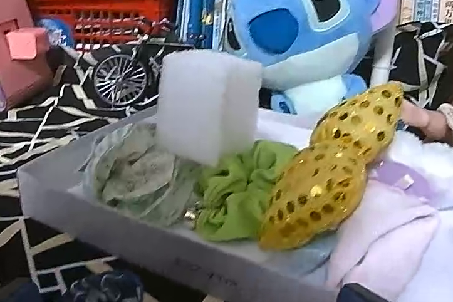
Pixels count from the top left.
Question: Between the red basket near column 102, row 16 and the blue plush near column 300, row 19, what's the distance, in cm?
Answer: Looks like 29.2 cm.

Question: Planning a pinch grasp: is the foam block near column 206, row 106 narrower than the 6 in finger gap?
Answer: yes

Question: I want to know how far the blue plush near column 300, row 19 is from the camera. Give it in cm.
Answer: Estimated at 38.0 cm.

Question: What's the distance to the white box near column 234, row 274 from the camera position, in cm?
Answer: 23.0 cm.

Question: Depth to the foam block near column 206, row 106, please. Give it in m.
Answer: The camera is 0.275 m from the foam block near column 206, row 106.

